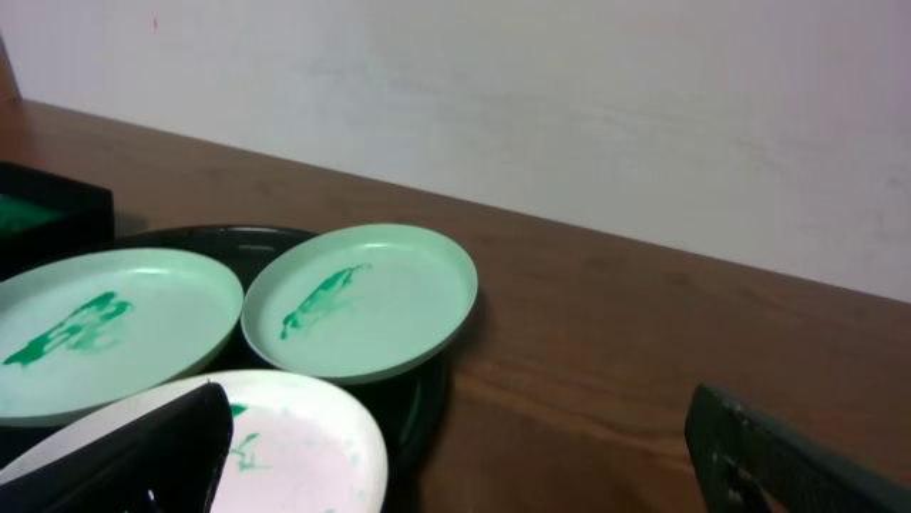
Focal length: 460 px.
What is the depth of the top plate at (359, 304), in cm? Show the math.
Actual size ≈ 17.8 cm
Edges: (244, 327), (476, 281)
Apparent size = √((476 - 244)² + (327 - 281)²) = 237 px
Distance = focal length × actual size / apparent size = 460 × 17.8 / 237 = 34.5 cm
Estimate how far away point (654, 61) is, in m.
0.498
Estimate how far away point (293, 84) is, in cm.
65.1
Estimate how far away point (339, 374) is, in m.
0.314
